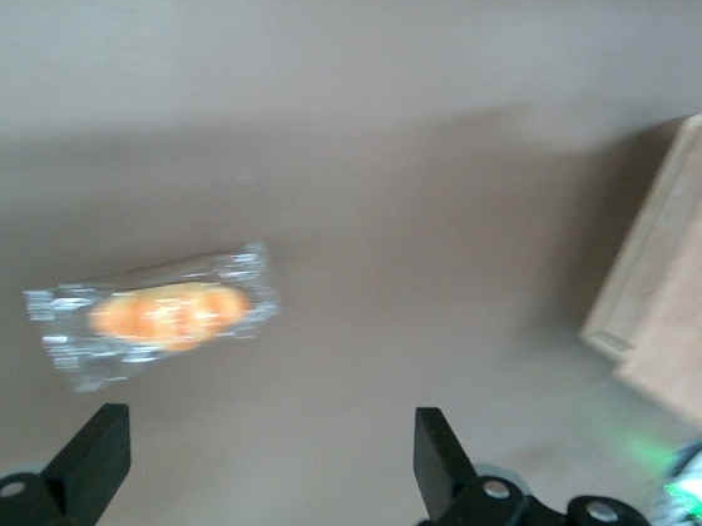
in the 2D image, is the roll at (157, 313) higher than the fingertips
Yes.
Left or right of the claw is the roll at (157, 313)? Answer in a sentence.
To bring the tool in line with the roll at (157, 313), nudge it left.
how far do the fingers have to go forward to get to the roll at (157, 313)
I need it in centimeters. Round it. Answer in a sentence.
Looking down the gripper's axis, the fingertips are behind the roll at (157, 313) by 27 centimetres.
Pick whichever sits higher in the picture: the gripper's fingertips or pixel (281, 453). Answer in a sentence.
The gripper's fingertips are higher in the picture.
